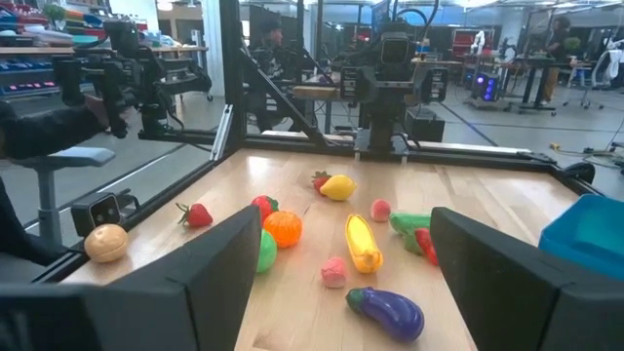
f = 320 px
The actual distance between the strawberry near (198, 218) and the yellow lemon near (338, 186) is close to 0.226 metres.
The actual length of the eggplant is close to 0.069 metres.
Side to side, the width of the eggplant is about 0.030 metres.
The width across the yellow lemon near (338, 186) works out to 0.046 metres.
